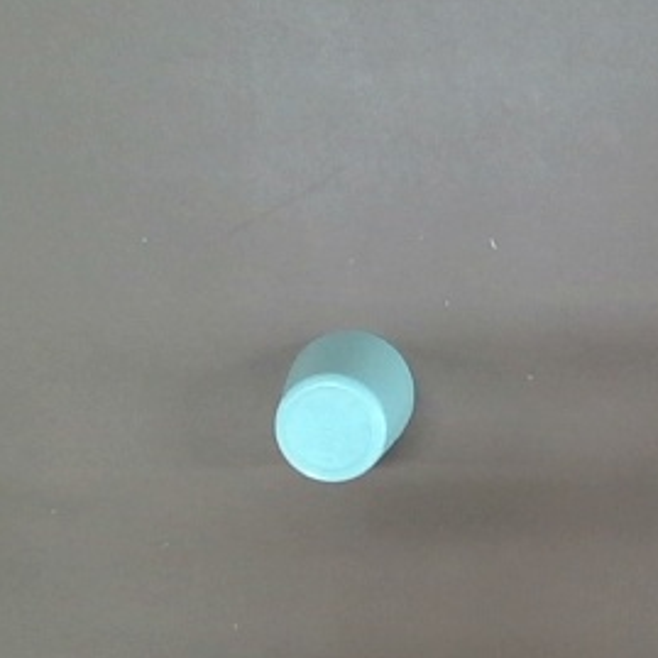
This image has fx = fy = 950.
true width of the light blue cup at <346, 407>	2.7 in.
